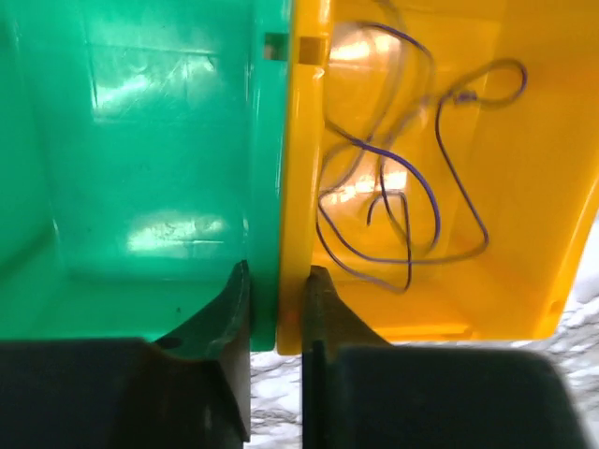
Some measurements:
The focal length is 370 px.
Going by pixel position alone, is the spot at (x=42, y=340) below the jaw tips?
Yes.
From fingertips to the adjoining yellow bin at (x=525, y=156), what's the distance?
It measures 12.6 centimeters.
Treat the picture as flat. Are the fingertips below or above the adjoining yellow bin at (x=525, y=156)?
The fingertips appear below the adjoining yellow bin at (x=525, y=156) in the picture.
